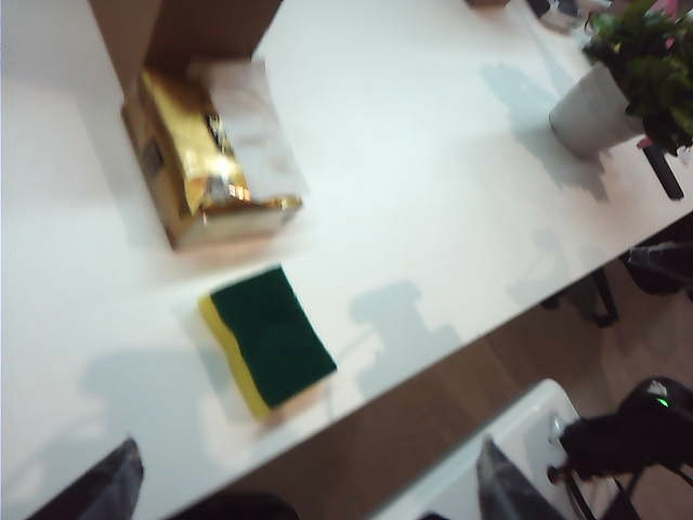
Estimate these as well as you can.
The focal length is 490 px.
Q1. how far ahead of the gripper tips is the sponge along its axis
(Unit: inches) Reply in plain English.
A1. About 9.3 in.

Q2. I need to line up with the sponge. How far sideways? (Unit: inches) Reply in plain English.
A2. Approximately 2.3 in left.

